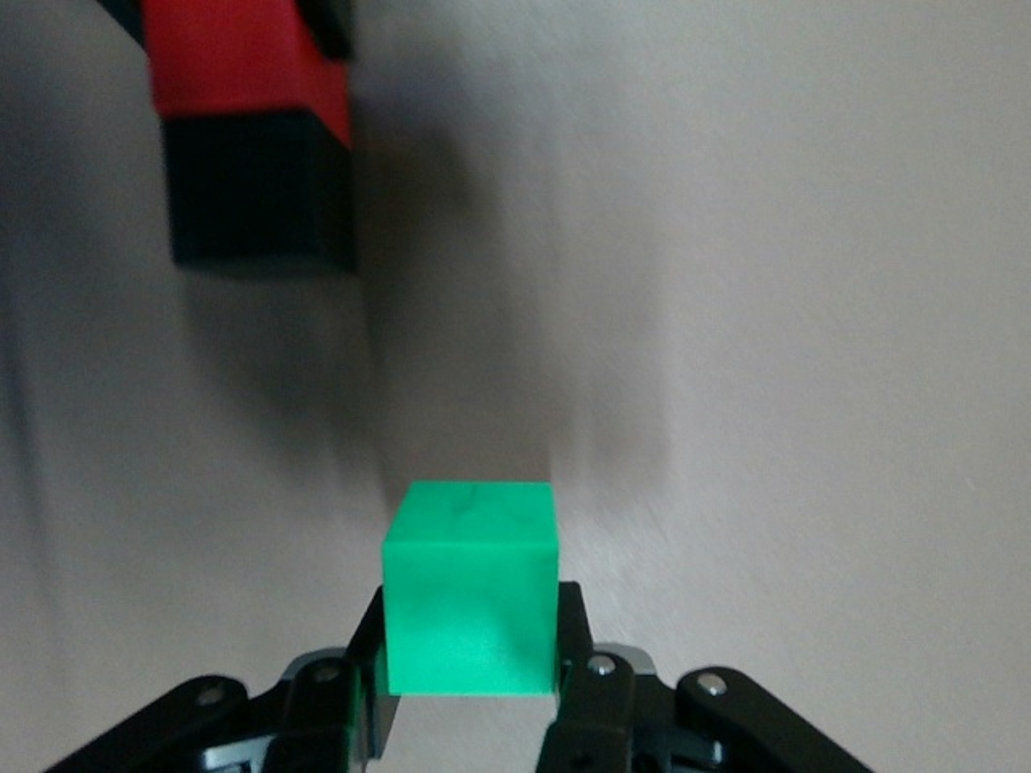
Question: will need to grip the green cube, how wide is it
Answer in centimetres.
Answer: I'd estimate 3 cm.

Question: Range to the green cube (centimetres)?
Answer: Close to 12 cm.

